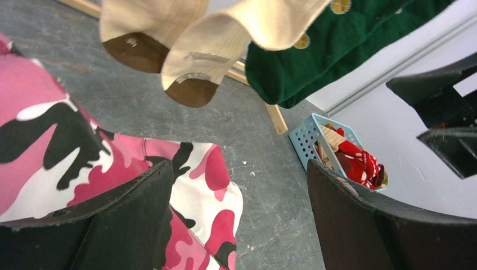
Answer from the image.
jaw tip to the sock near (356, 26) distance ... 172 mm.
